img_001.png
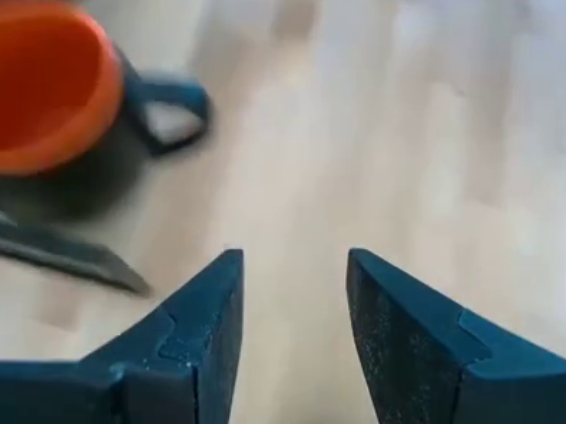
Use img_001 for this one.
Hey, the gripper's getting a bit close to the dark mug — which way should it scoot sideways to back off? right
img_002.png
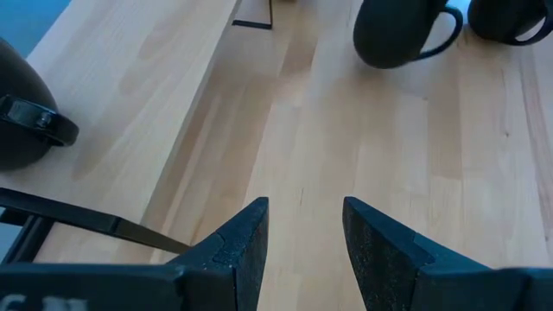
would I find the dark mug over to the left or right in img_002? left
